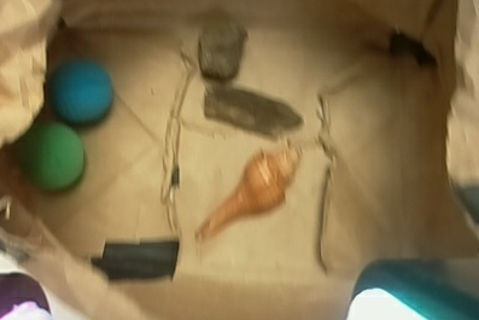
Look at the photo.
### Hey, how wide's the green ball near <50, 151>?
[a] 0.121 metres
[b] 0.039 metres
[c] 0.069 metres
[b]

### How far is the green ball near <50, 151> from where the picture was taken?
[a] 0.240 metres
[b] 0.129 metres
[a]

### Tell me the distance between the camera and the blue ball near <80, 82>.
[a] 0.171 metres
[b] 0.248 metres
[b]

